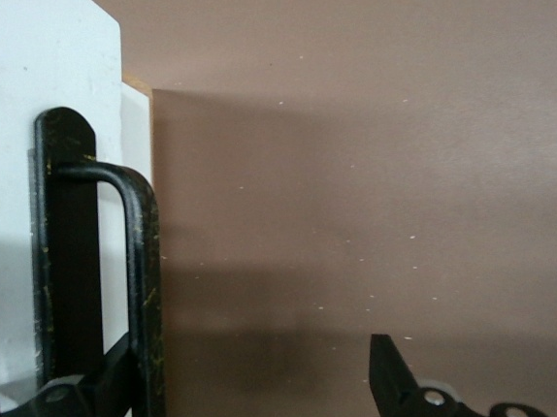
### By what amount is the surface at (352, 112) deeper than the surface at (390, 408) (centimeters)? No need to be exact. Leave out the unit.
15

### Locate a black bar handle with one point.
(143, 287)

### Quick check: how far is the surface at (113, 107) from the surface at (67, 19) (centimeters)? No need to be exact. Leave out the unit.
4

